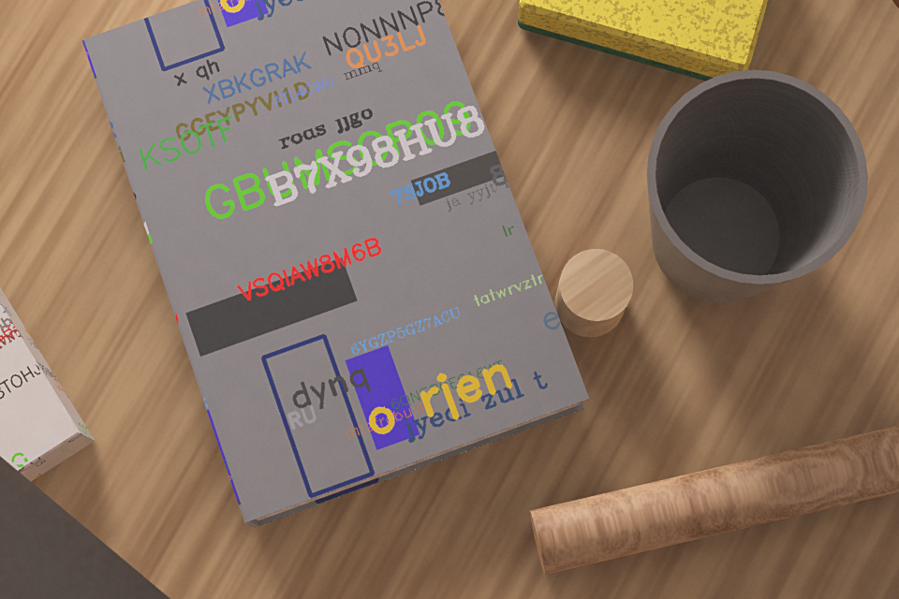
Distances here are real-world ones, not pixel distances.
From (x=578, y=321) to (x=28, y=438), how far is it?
8.44 inches

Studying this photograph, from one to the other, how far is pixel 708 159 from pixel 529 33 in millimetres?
95

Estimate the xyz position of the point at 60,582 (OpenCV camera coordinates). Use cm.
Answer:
(-8.9, 6.5, 40.9)

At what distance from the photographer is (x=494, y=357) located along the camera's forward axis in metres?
0.684

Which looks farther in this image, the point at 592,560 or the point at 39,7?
the point at 39,7

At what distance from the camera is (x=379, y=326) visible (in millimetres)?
687

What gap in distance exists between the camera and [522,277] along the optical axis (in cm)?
69.0

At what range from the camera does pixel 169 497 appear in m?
0.707

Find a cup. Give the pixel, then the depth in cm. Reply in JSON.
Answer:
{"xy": [752, 184], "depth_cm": 72.1}

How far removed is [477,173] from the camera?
697mm

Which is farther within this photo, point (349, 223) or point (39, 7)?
point (39, 7)

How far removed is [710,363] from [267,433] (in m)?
0.178

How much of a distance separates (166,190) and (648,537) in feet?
0.750

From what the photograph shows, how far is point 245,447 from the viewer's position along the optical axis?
679 mm

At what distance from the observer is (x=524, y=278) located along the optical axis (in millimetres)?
689

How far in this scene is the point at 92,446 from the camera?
71.1 centimetres

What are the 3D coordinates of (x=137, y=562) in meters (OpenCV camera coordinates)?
(-0.122, 0.103, 0.703)
